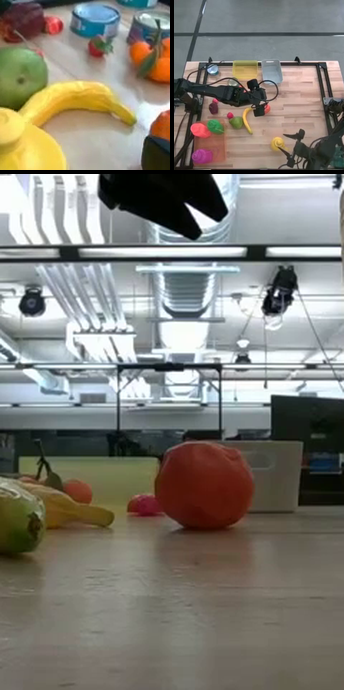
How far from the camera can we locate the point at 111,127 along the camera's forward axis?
1.380 ft

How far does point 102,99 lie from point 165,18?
24.5cm

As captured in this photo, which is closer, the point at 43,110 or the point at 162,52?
the point at 43,110

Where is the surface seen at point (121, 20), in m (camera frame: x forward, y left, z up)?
(0.704, -0.066, 0.123)

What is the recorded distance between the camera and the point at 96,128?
0.42 metres

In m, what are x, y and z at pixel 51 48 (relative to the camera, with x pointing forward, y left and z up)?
(0.572, 0.055, 0.059)

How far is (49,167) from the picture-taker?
0.11 meters

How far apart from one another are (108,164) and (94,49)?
23.3cm

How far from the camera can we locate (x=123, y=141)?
403 millimetres

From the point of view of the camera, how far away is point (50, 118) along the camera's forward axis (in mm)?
420

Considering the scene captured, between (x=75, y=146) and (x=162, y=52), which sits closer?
(x=75, y=146)

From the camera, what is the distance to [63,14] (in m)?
0.70

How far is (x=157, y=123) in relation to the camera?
0.35 meters

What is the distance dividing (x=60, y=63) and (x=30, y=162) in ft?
1.41

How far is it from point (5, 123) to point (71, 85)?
31.5 cm

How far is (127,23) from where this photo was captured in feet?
2.27

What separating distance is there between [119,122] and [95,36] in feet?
0.58

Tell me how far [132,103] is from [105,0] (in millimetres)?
379

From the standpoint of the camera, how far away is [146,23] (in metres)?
0.59

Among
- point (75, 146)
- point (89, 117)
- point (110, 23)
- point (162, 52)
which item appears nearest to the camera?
point (75, 146)

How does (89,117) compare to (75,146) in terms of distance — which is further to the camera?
(89,117)

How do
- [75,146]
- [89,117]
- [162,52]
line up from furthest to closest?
1. [162,52]
2. [89,117]
3. [75,146]

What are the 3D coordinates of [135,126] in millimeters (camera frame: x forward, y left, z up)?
(429, -57, -49)
